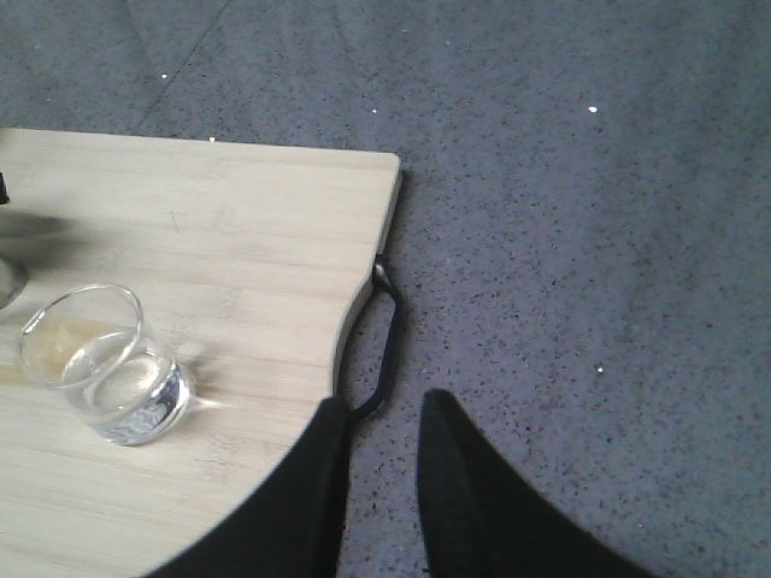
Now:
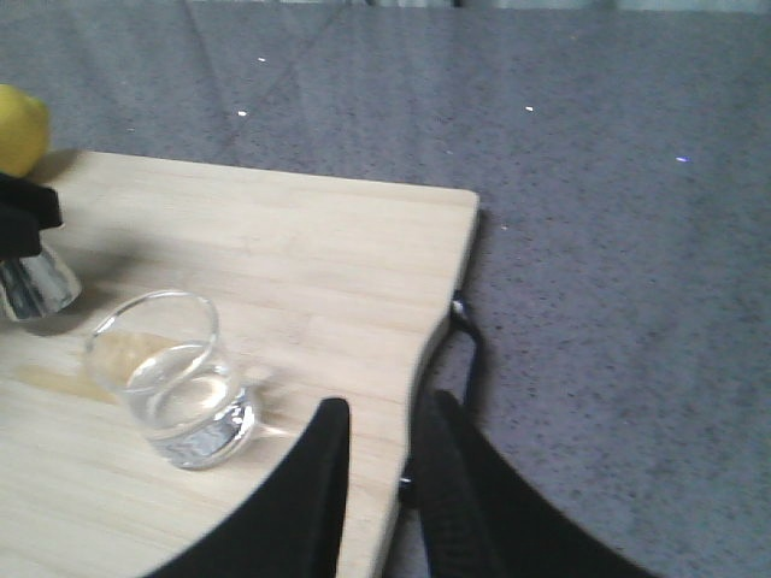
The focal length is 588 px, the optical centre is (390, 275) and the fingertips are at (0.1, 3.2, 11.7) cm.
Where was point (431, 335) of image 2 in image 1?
[355, 300]
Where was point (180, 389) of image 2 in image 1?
[114, 374]
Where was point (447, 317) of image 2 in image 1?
[369, 281]
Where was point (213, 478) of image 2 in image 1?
[153, 452]
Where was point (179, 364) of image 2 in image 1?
[110, 353]
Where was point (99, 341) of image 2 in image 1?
[28, 340]
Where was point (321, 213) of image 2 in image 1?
[247, 184]
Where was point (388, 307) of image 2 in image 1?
[314, 276]
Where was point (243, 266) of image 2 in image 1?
[172, 243]
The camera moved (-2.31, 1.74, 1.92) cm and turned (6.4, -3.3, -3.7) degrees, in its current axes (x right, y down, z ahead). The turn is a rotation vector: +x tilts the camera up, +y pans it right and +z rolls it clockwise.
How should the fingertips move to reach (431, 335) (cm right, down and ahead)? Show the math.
Match in image 1: (355, 300)
Lens distortion: small
With the camera's turn undone = (355, 300) rotated by (-6.4, 3.3, 3.7) degrees = (385, 365)
Shift in x = 385 - 431 = -46 px
Pixels from centre = 385 - 390 = -5 px
Depth = (focal length * move right - pixels from centre * move ahead) / shift = (588 * (-2.31) - (-5) * 1.92) / (-46) = (-1358.28 - (-9.6)) / (-46) = -1348.68 / (-46) = 29.3 cm
Right of the camera = (x - centre x) * depth / focal length = (431 - 390) * 29.3 / 588 = 2.0 cm
Down from the camera = (y - centre y) * depth / focal length = (335 - 275) * 29.3 / 588 = 3.0 cm
From the fingertips = (right, down, depth) - fingertips = (2.0, 3.0, 29.3) - (0.1, 3.2, 11.7) = (1.9, -0.2, 17.6) cm
Between the fingers? no
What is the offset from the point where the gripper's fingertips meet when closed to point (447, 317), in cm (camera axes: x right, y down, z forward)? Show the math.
Match in image 1: (369, 281)
Lens distortion: small
With the camera's turn undone = (369, 281) rotated by (-6.4, 3.3, 3.7) degrees = (400, 347)
Shift in x = 400 - 447 = -47 px
Pixels from centre = 400 - 390 = 10 px
Depth = (focal length * move right - pixels from centre * move ahead) / shift = (588 * (-2.31) - 10 * 1.92) / (-47) = (-1358.28 - 19.2) / (-47) = -1377.48 / (-47) = 29.3 cm
Right of the camera = (x - centre x) * depth / focal length = (447 - 390) * 29.3 / 588 = 2.8 cm
Down from the camera = (y - centre y) * depth / focal length = (317 - 275) * 29.3 / 588 = 2.1 cm
From the fingertips = (right, down, depth) - fingertips = (2.8, 2.1, 29.3) - (0.1, 3.2, 11.7) = (2.7, -1.1, 17.6) cm
Between the fingers? no
